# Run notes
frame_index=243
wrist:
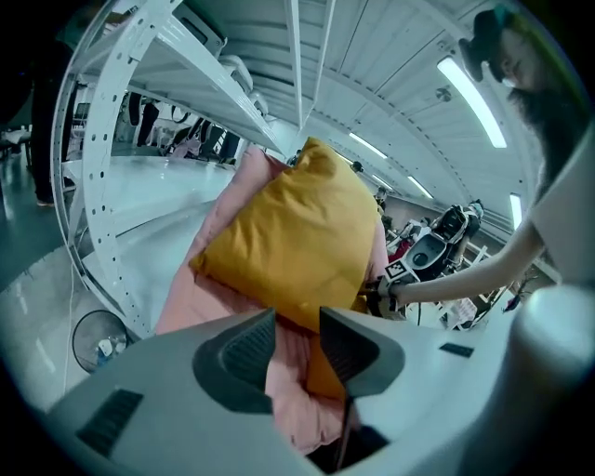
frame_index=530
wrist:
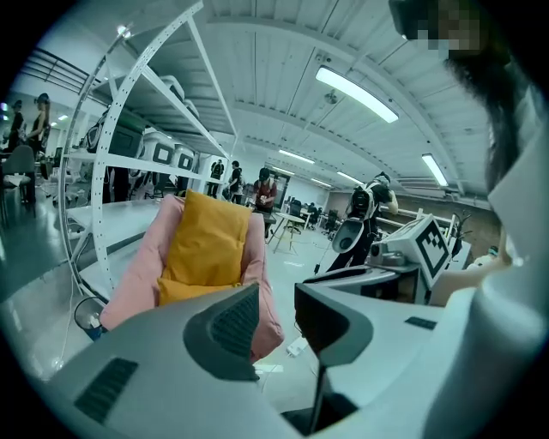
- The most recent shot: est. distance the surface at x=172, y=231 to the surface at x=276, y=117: 296.3 cm
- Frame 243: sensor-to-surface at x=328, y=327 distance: 9.7 cm
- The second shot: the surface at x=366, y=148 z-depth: 256.3 cm
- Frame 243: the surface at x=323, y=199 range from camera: 31.0 cm
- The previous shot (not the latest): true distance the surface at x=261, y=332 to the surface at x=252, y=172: 38.2 cm
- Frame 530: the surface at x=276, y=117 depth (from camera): 236.4 cm
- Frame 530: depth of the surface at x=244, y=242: 72.2 cm
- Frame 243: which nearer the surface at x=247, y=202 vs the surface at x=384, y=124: The surface at x=247, y=202
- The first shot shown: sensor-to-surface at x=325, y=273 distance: 28.5 cm
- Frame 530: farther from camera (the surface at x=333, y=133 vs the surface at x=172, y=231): The surface at x=333, y=133
